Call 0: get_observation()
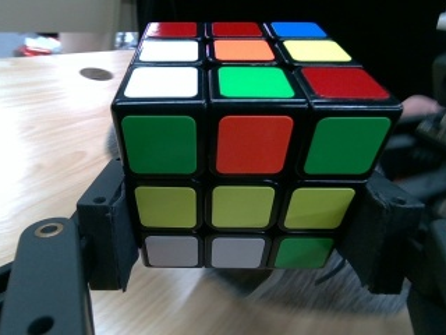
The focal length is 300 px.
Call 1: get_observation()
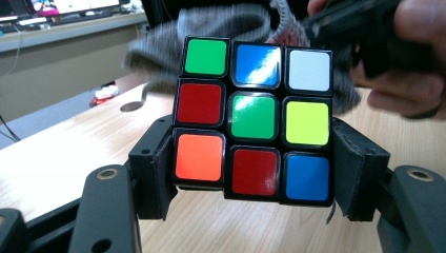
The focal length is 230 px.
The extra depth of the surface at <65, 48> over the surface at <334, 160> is 50.8 in.
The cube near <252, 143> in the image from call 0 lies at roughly 2.8 in from the camera.
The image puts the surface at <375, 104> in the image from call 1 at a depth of 7.4 in.
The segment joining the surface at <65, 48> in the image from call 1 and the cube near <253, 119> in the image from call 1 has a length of 66.0 in.
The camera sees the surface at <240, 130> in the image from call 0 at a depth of 2.7 in.
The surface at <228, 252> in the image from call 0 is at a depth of 3.7 in.
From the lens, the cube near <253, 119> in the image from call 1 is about 3.5 in away.
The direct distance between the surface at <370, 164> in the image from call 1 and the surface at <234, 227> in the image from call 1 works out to 6.9 in.
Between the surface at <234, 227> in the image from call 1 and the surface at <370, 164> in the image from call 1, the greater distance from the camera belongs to the surface at <234, 227> in the image from call 1.
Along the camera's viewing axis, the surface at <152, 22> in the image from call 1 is 57.9 in out.
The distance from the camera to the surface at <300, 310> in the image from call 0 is 8.6 in.
